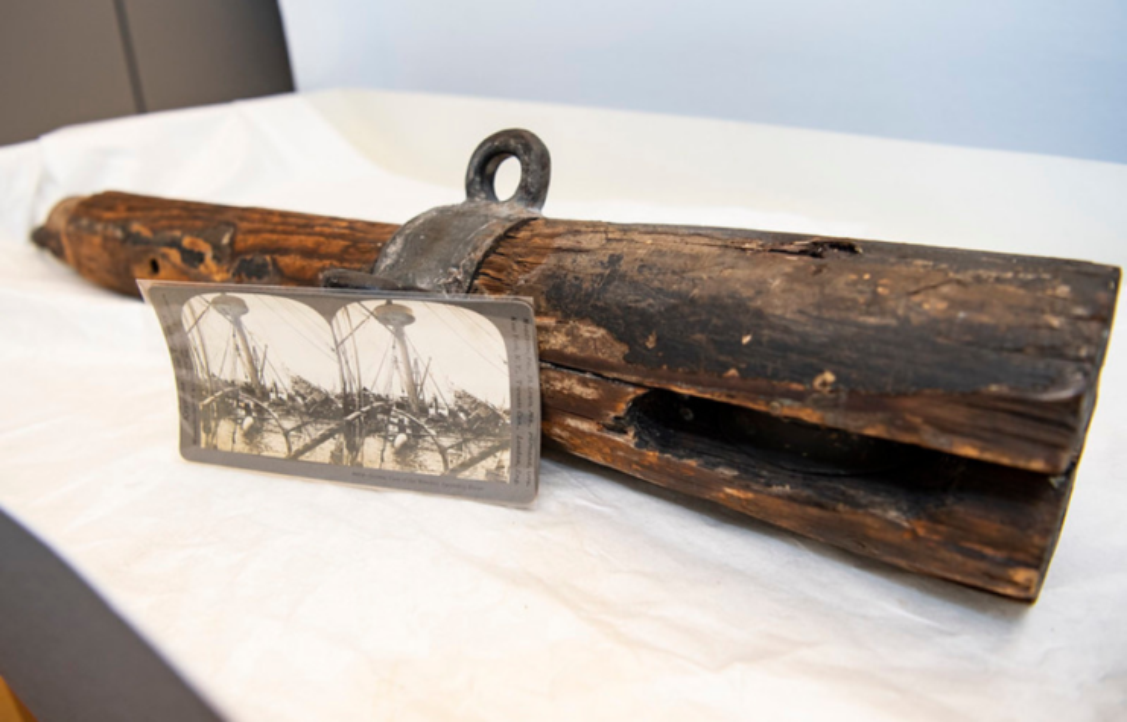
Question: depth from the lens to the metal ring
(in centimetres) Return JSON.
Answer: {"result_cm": 64.3}

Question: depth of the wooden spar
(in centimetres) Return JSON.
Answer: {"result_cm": 49.0}

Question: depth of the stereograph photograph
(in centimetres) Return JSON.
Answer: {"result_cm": 57.7}

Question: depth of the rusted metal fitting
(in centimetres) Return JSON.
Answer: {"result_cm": 60.7}

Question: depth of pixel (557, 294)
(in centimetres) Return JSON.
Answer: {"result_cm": 55.0}

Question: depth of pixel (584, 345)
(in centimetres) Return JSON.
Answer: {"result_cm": 54.0}

